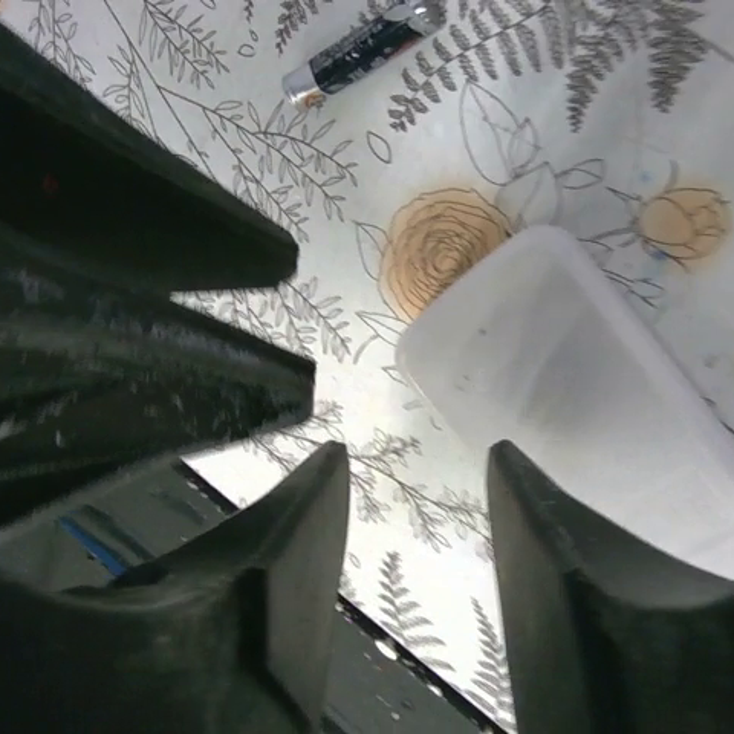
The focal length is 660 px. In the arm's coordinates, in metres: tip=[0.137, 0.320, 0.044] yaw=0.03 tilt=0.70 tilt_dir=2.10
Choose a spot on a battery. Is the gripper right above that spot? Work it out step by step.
Battery: pixel (379, 31)
Spot straight below the gripper: (460, 414)
Offset right in the picture ≈ -0.018 m
Offset up in the picture ≈ 0.094 m
Picture right, in the arm's axes = (cos(yaw), sin(yaw)) = (cos(0.03), sin(0.03)) = (1.000, 0.030)
Picture up, in the arm's axes = (-sin(yaw), cos(yaw)) = (-0.030, 1.000)
Move = offset right × picture right + offset up × picture up = -0.018 × (1.000, 0.030) + 0.094 × (-0.030, 1.000) = (-0.021, 0.093) m
Goal = tip + move = (0.137, 0.320) + (-0.021, 0.093) = (0.116, 0.413) m
Length of the move = √((-0.021)² + 0.093²) = 0.095 m
Lined up (within 0.02 m)? 0.095 ≥ 0.02, so no
